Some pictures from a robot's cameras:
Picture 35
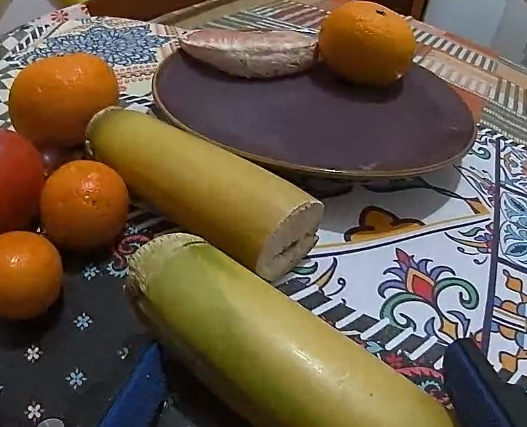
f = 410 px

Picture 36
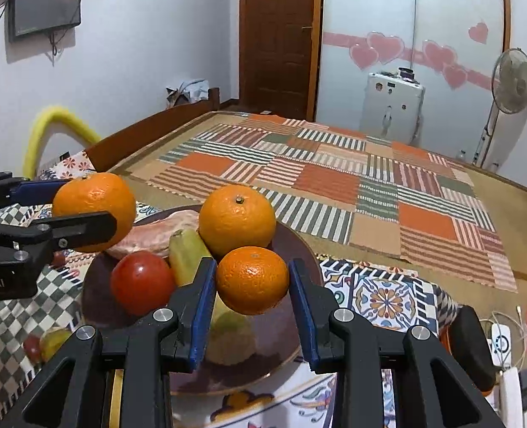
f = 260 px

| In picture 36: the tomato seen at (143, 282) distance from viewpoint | 15.6 centimetres. |
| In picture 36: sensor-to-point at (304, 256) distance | 21.8 centimetres. |
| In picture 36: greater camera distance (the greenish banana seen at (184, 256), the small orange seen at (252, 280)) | The greenish banana. |
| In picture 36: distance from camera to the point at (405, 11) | 120.9 centimetres. |
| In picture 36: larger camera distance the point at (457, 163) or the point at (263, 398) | The point at (457, 163). |
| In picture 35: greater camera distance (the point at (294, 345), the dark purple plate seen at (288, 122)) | The dark purple plate seen at (288, 122). |
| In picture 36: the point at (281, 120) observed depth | 118.9 centimetres. |
